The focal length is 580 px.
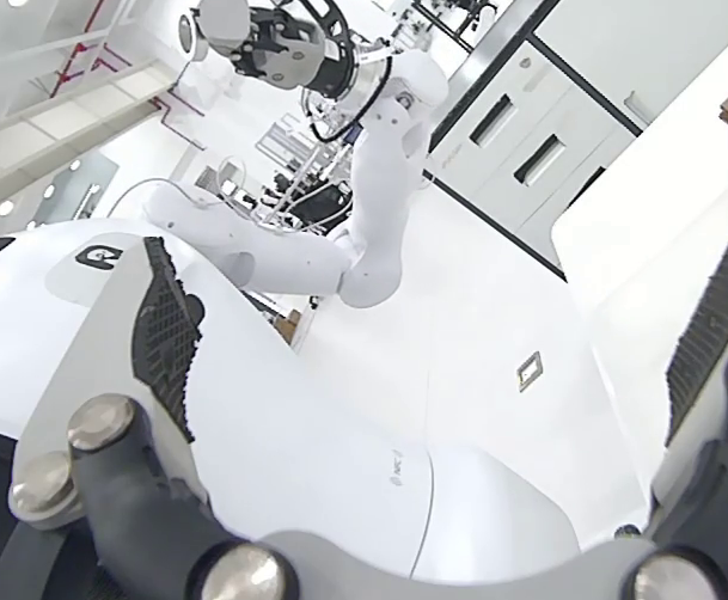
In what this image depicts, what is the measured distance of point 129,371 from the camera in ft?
0.34

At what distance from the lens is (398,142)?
0.66m

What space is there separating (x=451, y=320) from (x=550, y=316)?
93.5cm

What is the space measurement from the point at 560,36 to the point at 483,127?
0.750ft

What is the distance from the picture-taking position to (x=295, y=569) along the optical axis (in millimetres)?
68

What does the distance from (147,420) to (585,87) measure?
1114mm

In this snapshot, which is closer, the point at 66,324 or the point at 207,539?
the point at 207,539

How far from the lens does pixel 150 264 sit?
121 mm

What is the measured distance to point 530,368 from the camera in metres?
2.23

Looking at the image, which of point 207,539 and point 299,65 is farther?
point 299,65

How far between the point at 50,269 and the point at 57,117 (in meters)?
6.57

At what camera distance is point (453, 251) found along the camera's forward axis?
3621 millimetres

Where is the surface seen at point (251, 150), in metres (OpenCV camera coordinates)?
(-1.199, -1.527, 6.056)

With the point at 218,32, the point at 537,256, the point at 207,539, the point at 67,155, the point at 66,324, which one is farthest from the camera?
the point at 67,155

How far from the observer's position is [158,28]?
613.8 centimetres

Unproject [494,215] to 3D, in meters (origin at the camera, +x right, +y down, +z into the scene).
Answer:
(0.260, -0.172, 1.193)

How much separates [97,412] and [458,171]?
1.12 metres

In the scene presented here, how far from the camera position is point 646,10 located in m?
0.94

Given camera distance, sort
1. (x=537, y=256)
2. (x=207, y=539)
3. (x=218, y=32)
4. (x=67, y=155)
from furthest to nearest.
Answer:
(x=67, y=155) → (x=537, y=256) → (x=218, y=32) → (x=207, y=539)

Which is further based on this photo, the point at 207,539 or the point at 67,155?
the point at 67,155

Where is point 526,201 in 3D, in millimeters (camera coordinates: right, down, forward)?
(326, -200, 1171)

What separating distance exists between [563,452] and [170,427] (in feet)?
6.10

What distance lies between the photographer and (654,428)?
0.54m
